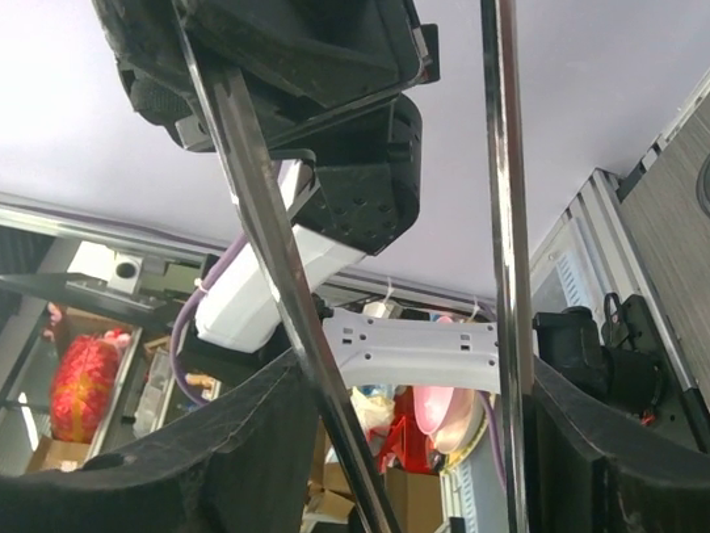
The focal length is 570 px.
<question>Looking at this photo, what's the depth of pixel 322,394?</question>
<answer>0.12 metres</answer>
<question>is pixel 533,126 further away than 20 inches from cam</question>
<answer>yes</answer>
